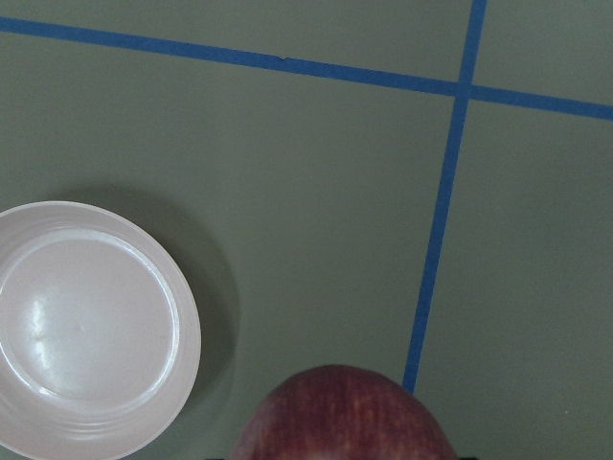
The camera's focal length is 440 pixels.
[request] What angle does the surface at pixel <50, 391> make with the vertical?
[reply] 78 degrees
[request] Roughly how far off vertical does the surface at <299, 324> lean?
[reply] 90 degrees
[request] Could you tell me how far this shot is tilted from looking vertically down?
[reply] 7 degrees
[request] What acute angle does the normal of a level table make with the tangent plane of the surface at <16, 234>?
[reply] 50 degrees
